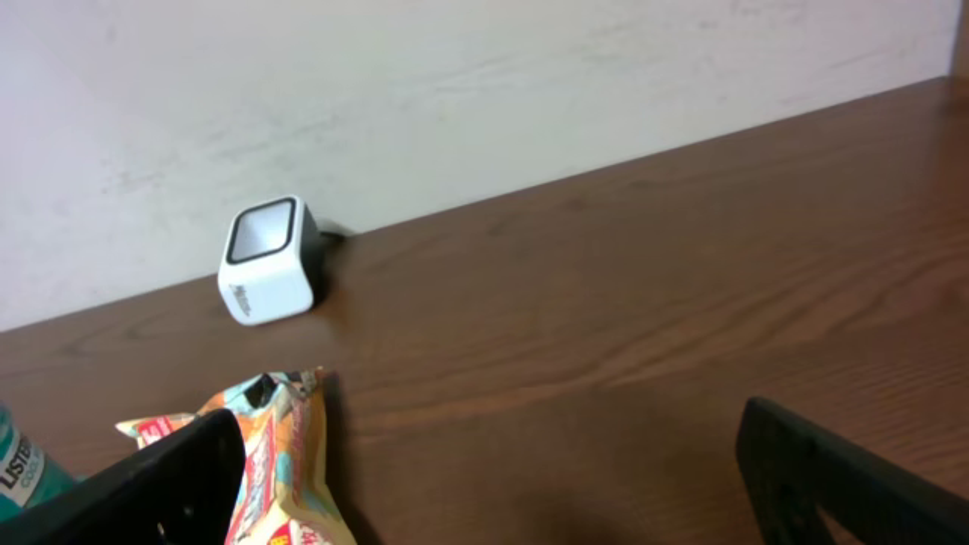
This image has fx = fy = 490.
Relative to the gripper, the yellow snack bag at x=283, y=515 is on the left.
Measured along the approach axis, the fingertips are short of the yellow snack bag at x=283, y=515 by 86 millimeters.
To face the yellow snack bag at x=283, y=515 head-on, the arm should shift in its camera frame down.
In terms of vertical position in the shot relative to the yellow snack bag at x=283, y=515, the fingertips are further up.
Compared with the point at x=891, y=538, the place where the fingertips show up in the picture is higher.
